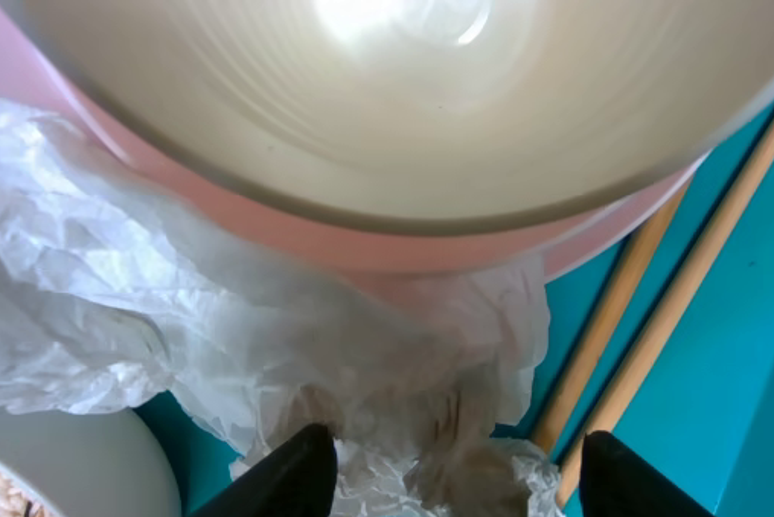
on the wrist cam picture how far up or down is the white tissue wad from where the fingers aim
No need to be exact. -> up 3 centimeters
where's the white bowl at (87, 462) from the tool tip, lateral vertical and depth
No need to be exact. -> left 9 centimeters / down 2 centimeters / forward 1 centimeter
If you want to line up with the white tissue wad, is it a left or a right move? -> left
depth of the white tissue wad
No need to be exact. -> approx. 9 centimeters
